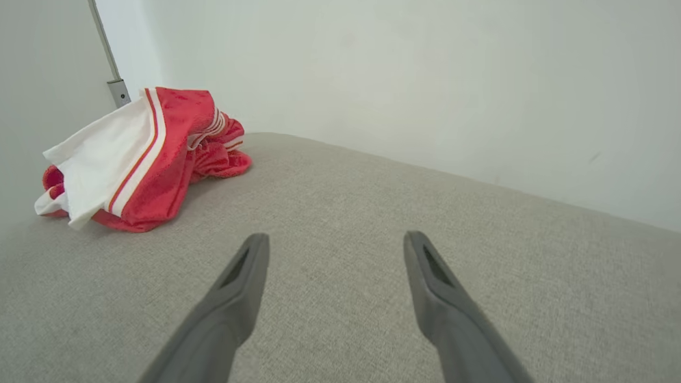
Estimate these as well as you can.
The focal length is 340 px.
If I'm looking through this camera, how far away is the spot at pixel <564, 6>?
approx. 448 millimetres

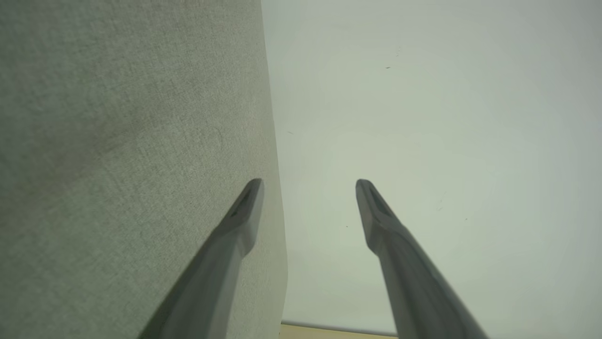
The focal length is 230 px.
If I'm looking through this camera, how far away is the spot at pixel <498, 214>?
approx. 695 millimetres

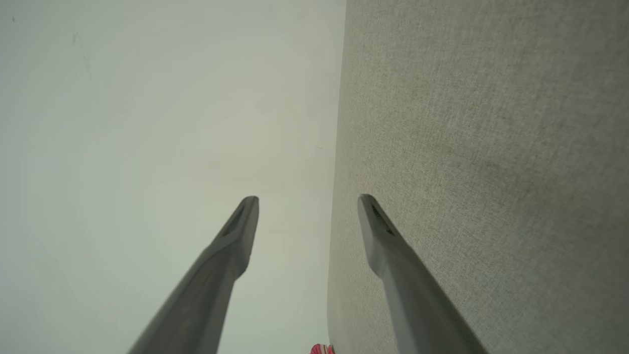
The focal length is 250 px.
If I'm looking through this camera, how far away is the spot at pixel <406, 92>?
approx. 203 millimetres

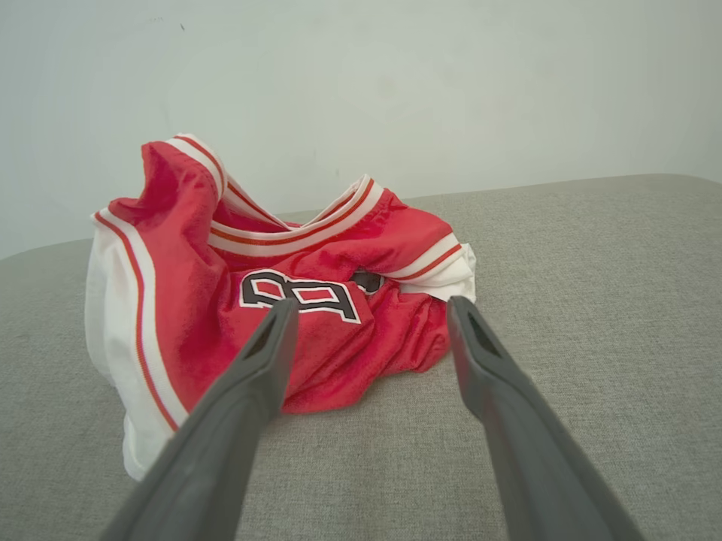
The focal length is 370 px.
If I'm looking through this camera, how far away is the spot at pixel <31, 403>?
approx. 266 millimetres

